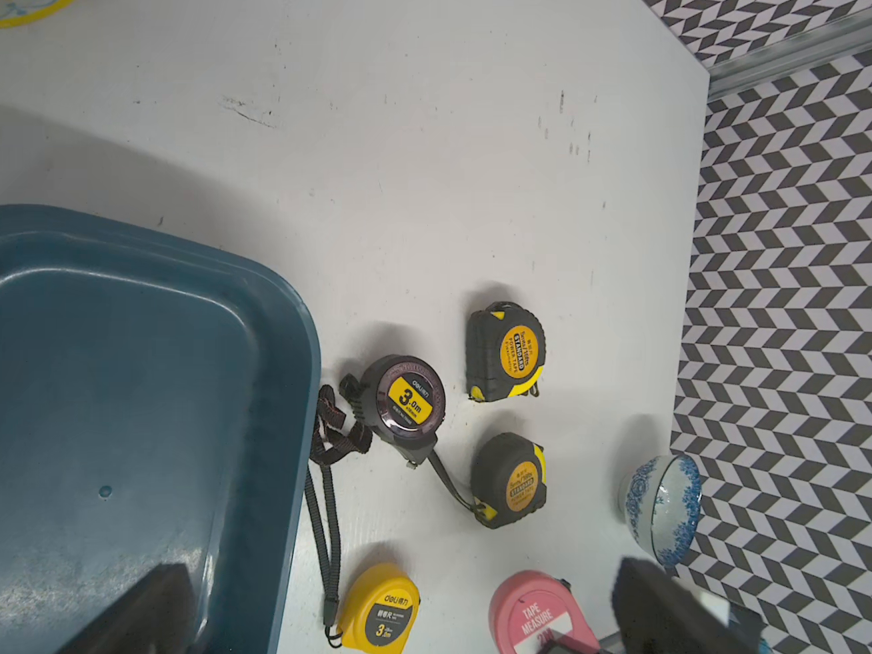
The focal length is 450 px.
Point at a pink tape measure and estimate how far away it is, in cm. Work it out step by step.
Pixel: (537, 615)
Edges: (498, 649), (577, 605)
Span in the image = sqrt((577 - 498)^2 + (649 - 605)^2) = 90 px
Actual span ≈ 6.1 cm
Depth = focal length * actual span / span in the image = 450 * 6.1 / 90 = 30.5 cm
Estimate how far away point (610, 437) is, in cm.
56.6
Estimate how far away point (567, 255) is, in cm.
49.8
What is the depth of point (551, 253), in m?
0.482
